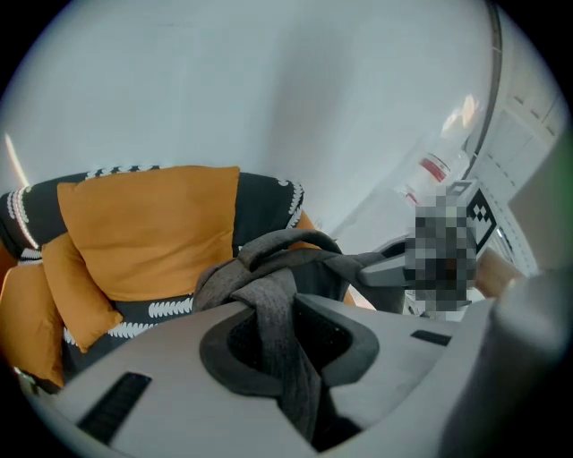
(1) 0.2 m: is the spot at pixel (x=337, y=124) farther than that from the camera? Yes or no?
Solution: yes
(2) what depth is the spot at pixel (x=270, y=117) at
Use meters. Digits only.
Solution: 0.323
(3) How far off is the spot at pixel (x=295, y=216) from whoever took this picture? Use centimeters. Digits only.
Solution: 58.5
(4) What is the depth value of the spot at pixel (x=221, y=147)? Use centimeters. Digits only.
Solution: 34.1
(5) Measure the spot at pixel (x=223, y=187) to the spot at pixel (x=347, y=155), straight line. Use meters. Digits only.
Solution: 0.533
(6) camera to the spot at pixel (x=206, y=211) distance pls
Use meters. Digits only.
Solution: 0.311
